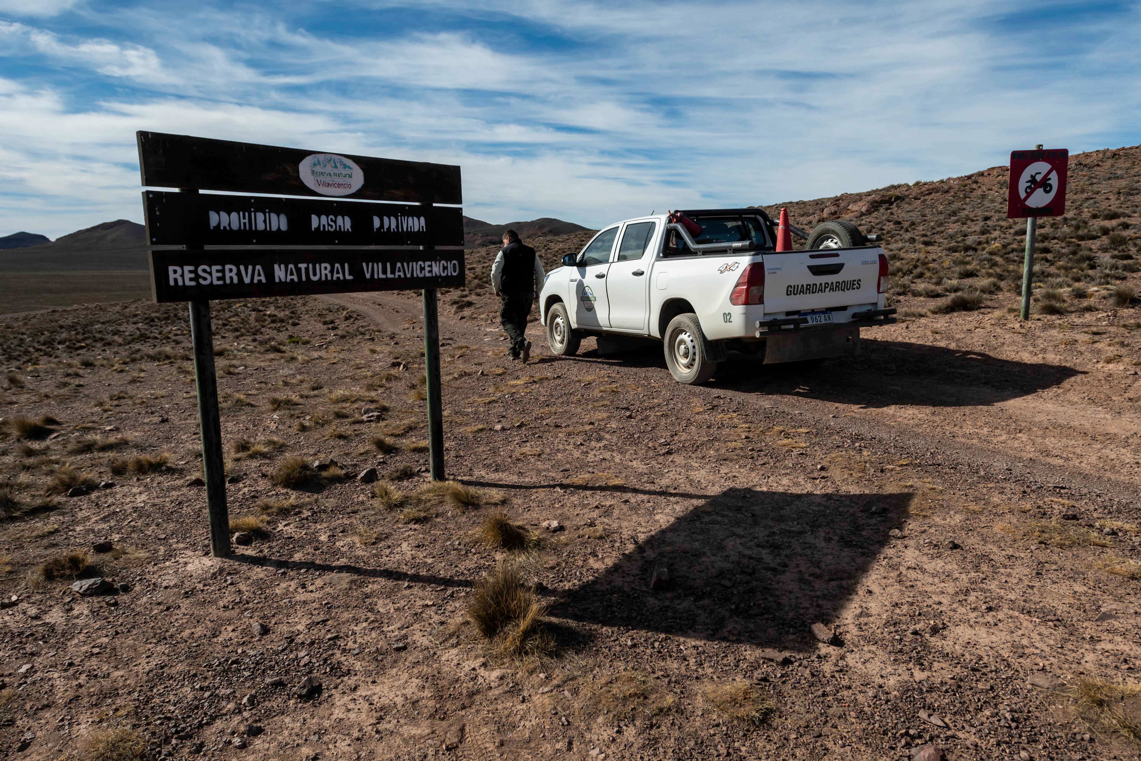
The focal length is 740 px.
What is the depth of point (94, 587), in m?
4.109
